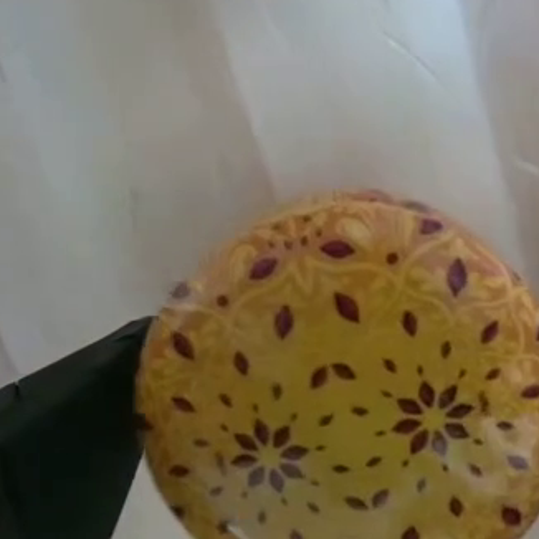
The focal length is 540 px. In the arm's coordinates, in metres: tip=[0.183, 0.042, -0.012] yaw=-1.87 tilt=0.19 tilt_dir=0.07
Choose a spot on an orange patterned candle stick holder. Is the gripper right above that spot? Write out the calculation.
Orange patterned candle stick holder: at (352, 382)
Where the gripper would land: (355, 341)
Gap right in the image ~ -0.001 m
Gap up in the image ~ 0.006 m, ignoring height (the point only appears below the landing spot because of the viewpoint)
Image right, in the arm's axes = (cos(yaw), sin(yaw)) = (cos(-1.87), sin(-1.87)) = (-0.295, -0.956)
Image up, in the arm's axes = (-sin(yaw), cos(yaw)) = (0.956, -0.295)
Move = gap right * image right + gap up * image up = -0.001 * (-0.295, -0.956) + 0.006 * (0.956, -0.295) = (0.006, -0.001) m
Goal = tip + move = (0.183, 0.042) + (0.006, -0.001) = (0.189, 0.041) m
Length of the move = sqrt(0.006**2 + (-0.001)**2) = 0.006 m
Lined up (within 0.02 m)? 0.006 < 0.02, so yes
